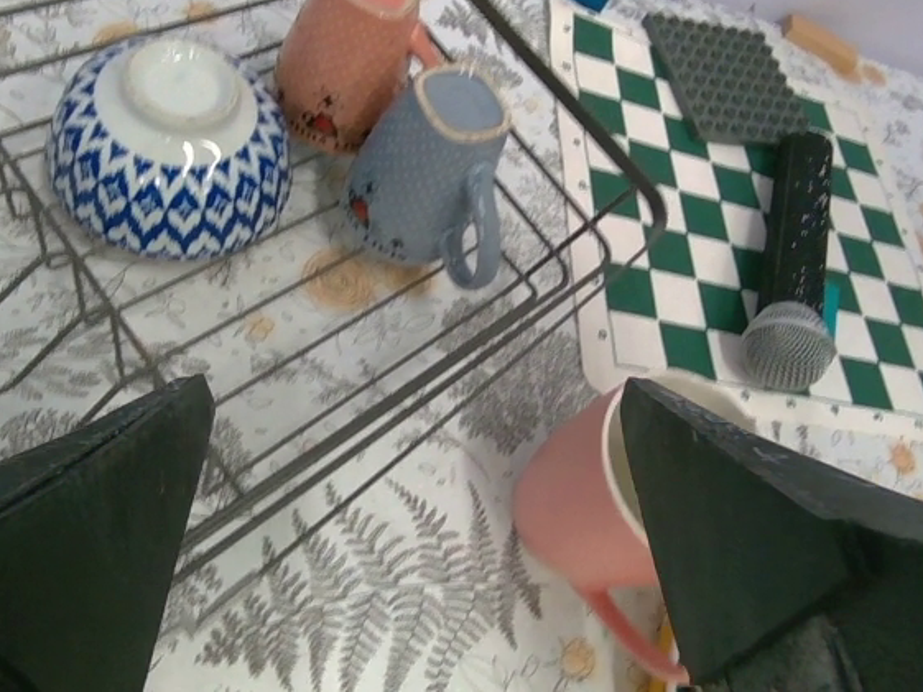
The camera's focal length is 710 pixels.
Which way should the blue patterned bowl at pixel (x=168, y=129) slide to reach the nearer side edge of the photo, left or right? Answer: left
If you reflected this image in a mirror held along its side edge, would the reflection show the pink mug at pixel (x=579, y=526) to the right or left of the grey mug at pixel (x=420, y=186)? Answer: left
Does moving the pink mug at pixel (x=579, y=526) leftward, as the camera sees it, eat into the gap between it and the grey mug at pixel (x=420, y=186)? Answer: yes
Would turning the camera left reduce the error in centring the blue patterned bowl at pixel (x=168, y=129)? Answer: yes
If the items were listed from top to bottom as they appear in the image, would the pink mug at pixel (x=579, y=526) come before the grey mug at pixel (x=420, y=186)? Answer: no
